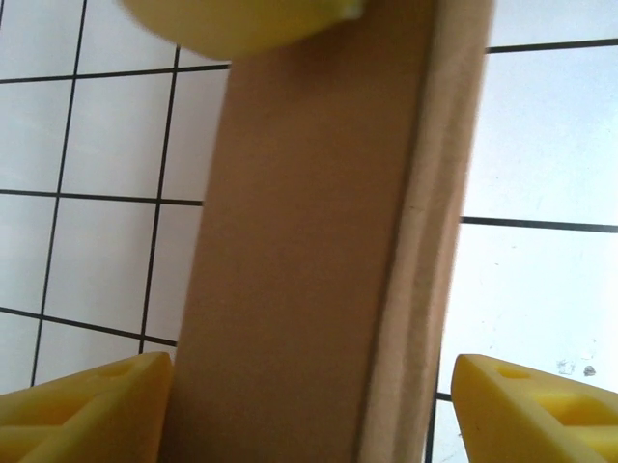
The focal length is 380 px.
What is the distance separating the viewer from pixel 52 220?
1.016 ft

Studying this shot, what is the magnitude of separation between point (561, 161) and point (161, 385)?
0.711 ft

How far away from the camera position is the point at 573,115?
0.661ft

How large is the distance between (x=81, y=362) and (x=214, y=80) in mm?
234

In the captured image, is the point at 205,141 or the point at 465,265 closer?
the point at 465,265

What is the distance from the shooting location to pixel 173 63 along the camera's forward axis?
0.29m

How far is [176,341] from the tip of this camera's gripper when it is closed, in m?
0.20

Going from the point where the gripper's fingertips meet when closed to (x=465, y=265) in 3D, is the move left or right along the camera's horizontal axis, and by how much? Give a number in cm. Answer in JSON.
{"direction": "right", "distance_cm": 8.7}

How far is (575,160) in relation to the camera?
0.20 meters

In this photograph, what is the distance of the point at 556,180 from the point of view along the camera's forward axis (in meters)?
0.20

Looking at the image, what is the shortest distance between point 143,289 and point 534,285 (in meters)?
0.25

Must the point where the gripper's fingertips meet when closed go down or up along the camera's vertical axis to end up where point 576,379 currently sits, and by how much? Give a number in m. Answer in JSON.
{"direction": "down", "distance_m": 0.040}

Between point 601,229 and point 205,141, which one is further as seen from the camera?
point 205,141

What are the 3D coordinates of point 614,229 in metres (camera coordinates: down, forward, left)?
(-0.002, 0.192, -0.156)

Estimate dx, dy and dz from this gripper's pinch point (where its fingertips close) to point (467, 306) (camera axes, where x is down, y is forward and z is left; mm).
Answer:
(6, 117, -88)

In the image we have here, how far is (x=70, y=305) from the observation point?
0.30 metres

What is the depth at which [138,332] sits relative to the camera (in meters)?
0.28

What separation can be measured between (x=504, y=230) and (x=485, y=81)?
0.282 ft

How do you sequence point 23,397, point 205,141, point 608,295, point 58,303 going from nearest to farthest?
point 23,397
point 608,295
point 205,141
point 58,303

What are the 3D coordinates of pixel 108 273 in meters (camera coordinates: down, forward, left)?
(0.030, 0.288, 0.151)

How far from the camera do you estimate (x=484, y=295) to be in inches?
8.21

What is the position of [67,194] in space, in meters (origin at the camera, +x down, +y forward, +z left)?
(-0.032, 0.307, 0.195)

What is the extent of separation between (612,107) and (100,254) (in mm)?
341

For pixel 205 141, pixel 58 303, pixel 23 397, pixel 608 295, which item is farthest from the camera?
pixel 58 303

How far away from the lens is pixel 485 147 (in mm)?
214

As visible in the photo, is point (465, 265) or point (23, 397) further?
point (465, 265)
